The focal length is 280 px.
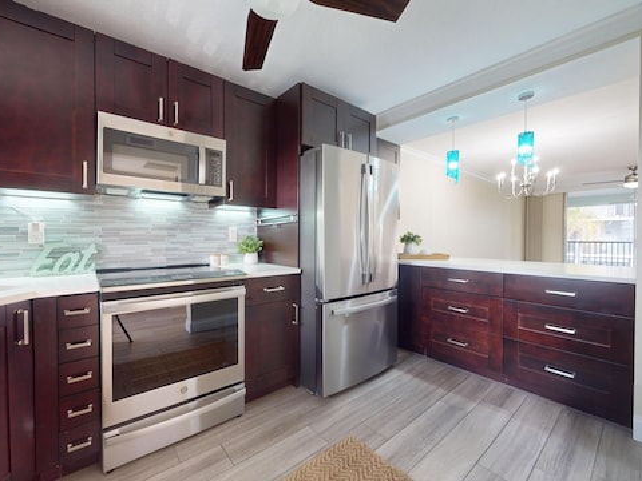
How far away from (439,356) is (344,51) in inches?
106

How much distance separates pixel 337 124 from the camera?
2479mm

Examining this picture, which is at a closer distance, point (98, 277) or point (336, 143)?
point (98, 277)

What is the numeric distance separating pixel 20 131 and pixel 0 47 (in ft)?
1.34

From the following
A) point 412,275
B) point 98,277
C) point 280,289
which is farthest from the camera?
point 412,275

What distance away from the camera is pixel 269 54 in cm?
184

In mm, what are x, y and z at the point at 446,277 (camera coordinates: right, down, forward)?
(1095, 336, 2714)

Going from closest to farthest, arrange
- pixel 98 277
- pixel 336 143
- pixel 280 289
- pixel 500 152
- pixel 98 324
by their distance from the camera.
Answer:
pixel 98 324, pixel 98 277, pixel 280 289, pixel 336 143, pixel 500 152

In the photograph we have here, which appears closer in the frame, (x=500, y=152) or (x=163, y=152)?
(x=163, y=152)

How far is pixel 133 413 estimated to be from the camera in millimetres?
1336

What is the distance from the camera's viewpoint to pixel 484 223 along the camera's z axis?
6419 mm

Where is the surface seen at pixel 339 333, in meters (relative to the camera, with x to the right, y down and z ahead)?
(0.10, 0.70, 2.12)

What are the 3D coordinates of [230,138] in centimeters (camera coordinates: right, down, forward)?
(-73, -80, 208)

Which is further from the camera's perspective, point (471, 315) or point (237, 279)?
point (471, 315)

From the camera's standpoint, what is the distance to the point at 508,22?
1.76 metres

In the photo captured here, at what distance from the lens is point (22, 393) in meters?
1.04

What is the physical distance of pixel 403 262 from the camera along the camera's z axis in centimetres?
293

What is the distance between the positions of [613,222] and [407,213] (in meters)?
6.86

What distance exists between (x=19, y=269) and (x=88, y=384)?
0.88m

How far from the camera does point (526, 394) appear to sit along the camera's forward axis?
2312mm

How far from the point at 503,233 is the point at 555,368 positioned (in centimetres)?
573

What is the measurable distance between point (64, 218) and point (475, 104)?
10.6 feet

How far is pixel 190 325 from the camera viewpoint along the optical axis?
1.58 metres
